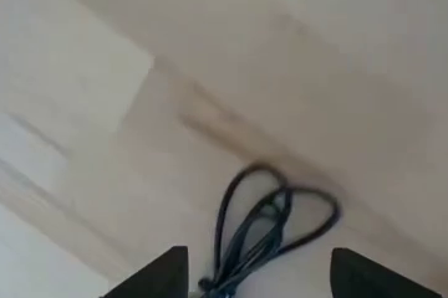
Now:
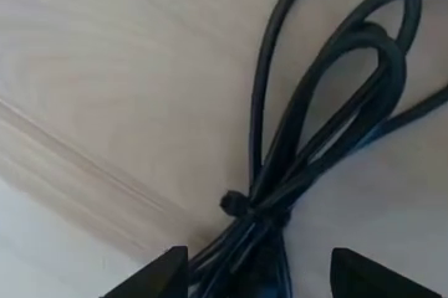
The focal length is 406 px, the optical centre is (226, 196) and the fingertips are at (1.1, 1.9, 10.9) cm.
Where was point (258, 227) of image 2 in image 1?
out of view
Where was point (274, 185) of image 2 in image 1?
[227, 276]
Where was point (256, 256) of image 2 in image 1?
out of view
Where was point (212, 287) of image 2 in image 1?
out of view
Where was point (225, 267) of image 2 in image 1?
out of view
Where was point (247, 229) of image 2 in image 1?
out of view
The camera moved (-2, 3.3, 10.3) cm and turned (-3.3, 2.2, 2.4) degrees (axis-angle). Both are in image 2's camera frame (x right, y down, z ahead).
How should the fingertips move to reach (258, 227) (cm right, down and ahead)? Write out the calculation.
In image 1: out of view, so can't triangulate
Estimated depth ≈ 11.9 cm
Right of the camera = (x - centre x) · depth / focal length = (258 - 226) · 11.9 / 406 = 0.9 cm
Down from the camera = (y - centre y) · depth / focal length = (227 - 196) · 11.9 / 406 = 0.9 cm
From the fingertips = (right, down, depth) - fingertips = (0.9, 0.9, 11.9) - (1.1, 1.9, 10.9) = (-0.2, -1.0, 1.0) cm
Would closing now pinch that exact spot? maybe
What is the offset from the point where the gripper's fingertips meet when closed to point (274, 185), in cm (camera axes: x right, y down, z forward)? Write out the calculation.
In image 1: (227, 276)
Lens distortion: small
With the camera's turn undone = (227, 276) rotated by (3.3, -2.2, -2.4) degrees = (214, 252)
Parallax in y = 252 - 185 = 67 px
Pixels from centre = 252 - 196 = 56 px
Depth = (focal length · move down - pixels from centre · move ahead) / parallax = (406 · 3.3 - 56 · 10.3) / 67 = (1339.8 - 576.8) / 67 = 763 / 67 = 11.4 cm
Right of the camera = (x - centre x) · depth / focal length = (274 - 226) · 11.4 / 406 = 1.3 cm
Down from the camera = (y - centre y) · depth / focal length = (185 - 196) · 11.4 / 406 = -0.3 cm
From the fingertips = (right, down, depth) - fingertips = (1.3, -0.3, 11.4) - (1.1, 1.9, 10.9) = (0.2, -2.2, 0.5) cm
Would closing now pinch that exact spot? no
